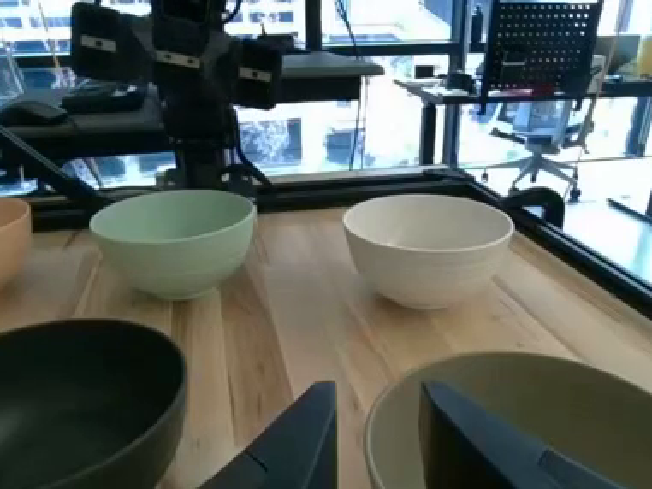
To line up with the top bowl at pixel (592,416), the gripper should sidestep right.
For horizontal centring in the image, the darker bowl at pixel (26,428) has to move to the right.
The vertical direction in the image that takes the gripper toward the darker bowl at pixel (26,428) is down.
